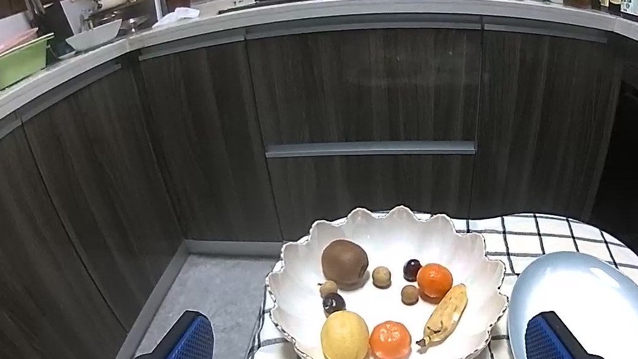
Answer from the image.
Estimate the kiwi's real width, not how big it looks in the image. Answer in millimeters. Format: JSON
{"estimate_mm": 65}
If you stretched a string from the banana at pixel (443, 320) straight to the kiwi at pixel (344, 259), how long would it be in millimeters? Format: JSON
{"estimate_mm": 152}
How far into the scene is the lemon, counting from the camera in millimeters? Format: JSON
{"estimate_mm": 386}
